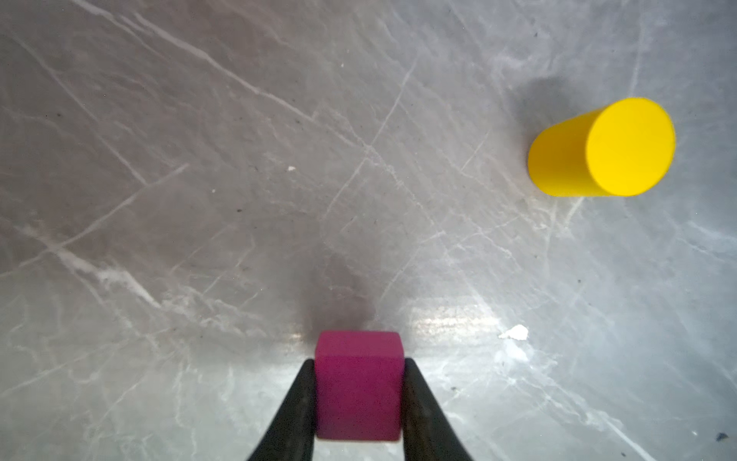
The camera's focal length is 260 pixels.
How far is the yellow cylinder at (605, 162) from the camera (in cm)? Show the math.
Actual size: about 2.8 cm
Edges: (587, 113), (618, 195)
Size in pixels = sqrt((618 - 587)^2 + (195 - 113)^2) = 88 px
Depth = focal length * actual size / size in pixels = 260 * 2.8 / 88 = 8.3 cm
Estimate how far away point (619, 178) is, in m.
0.086
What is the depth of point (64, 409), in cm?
12.6
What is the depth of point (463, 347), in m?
0.124
